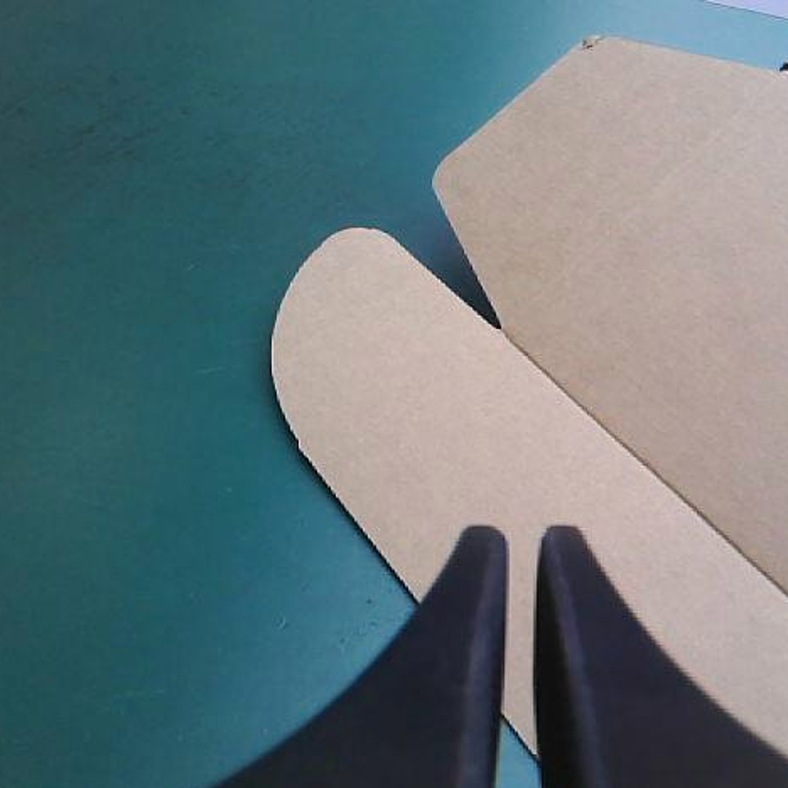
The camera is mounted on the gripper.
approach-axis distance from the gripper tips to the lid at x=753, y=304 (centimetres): 23.1
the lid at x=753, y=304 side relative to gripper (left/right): right
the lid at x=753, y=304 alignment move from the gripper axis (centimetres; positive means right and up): 9.8, -2.6
